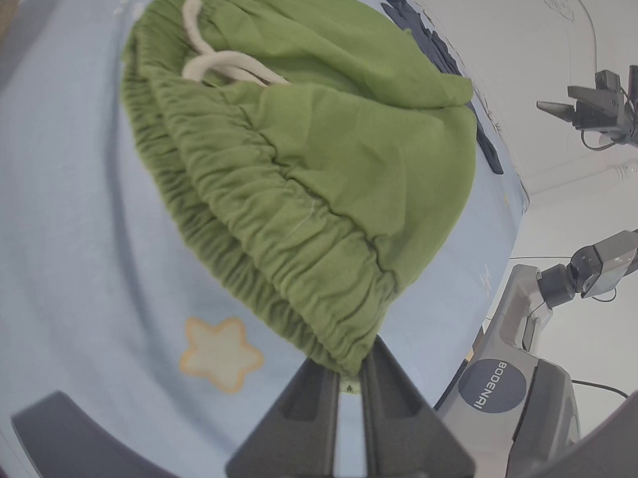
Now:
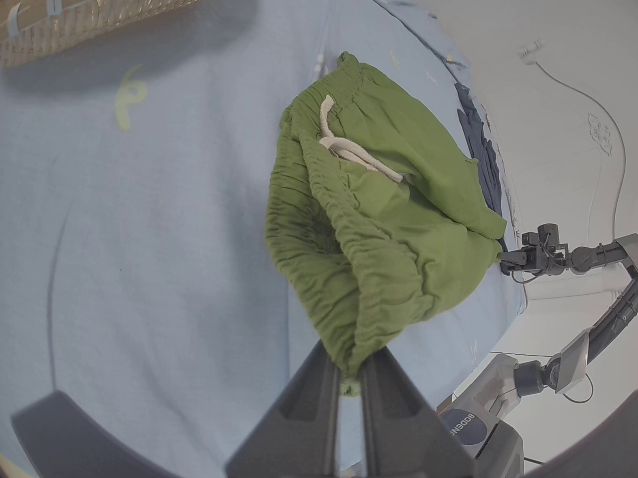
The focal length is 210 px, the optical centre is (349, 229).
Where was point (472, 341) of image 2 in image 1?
[480, 269]
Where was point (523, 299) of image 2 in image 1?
[523, 196]
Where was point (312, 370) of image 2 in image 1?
on the gripper
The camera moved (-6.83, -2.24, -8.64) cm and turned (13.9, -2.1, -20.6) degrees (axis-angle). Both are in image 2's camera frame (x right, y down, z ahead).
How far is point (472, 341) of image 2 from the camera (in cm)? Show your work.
In image 1: (480, 269)
Lens distortion: too large to triangulate
Estimated depth: about 30.7 cm
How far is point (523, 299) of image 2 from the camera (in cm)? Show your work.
In image 1: (523, 196)
Lens distortion: too large to triangulate
Estimated depth: about 69.6 cm
